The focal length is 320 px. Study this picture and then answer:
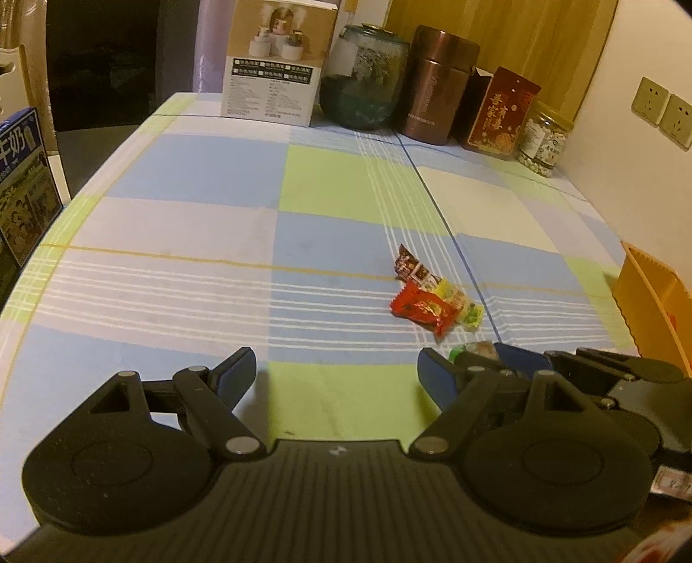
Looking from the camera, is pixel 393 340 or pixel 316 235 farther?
pixel 316 235

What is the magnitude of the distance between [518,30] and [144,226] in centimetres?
70.2

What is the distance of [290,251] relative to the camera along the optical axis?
0.253 m

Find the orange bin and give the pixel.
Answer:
[649,299]

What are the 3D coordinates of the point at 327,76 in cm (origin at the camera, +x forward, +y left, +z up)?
(42.8, 1.5, 30.2)

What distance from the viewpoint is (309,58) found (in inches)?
14.29

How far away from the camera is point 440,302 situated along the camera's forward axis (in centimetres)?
22.9

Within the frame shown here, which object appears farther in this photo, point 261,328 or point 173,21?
point 173,21

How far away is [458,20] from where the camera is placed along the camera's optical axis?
421 mm

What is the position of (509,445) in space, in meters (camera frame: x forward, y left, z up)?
(0.055, -0.037, -0.036)

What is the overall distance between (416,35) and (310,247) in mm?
414

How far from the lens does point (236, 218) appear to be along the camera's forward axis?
266 mm

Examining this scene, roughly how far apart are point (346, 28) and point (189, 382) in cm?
49.3

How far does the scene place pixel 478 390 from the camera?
0.084 metres

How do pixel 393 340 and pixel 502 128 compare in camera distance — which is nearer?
pixel 393 340

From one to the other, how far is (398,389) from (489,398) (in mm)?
117

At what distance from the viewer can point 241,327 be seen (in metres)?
0.196

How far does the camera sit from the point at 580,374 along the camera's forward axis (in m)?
0.150
